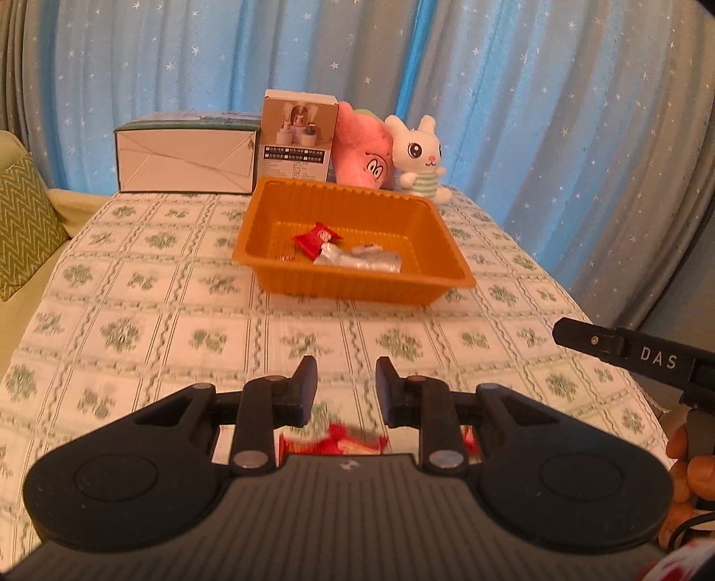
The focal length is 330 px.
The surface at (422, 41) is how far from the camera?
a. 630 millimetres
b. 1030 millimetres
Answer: a. 630 millimetres
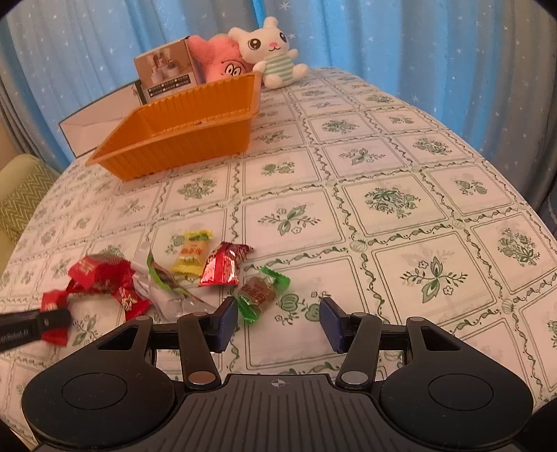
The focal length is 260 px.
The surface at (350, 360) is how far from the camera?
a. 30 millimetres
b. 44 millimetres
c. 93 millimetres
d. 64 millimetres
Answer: d. 64 millimetres
